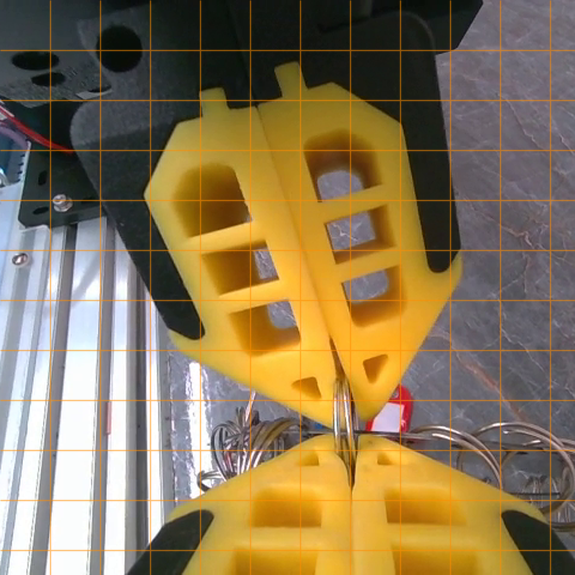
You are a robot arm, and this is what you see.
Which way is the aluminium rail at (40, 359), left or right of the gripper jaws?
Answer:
Left, as far as I can tell.
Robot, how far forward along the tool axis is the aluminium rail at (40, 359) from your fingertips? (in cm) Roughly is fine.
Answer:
17 cm.
